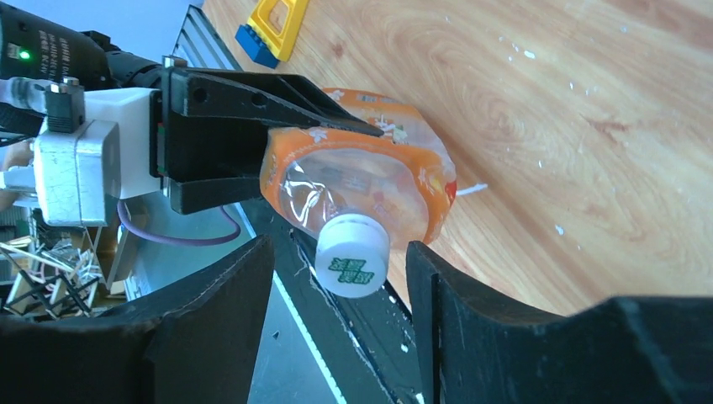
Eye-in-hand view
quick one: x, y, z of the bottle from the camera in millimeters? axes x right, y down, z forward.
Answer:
[4, -5, 175]
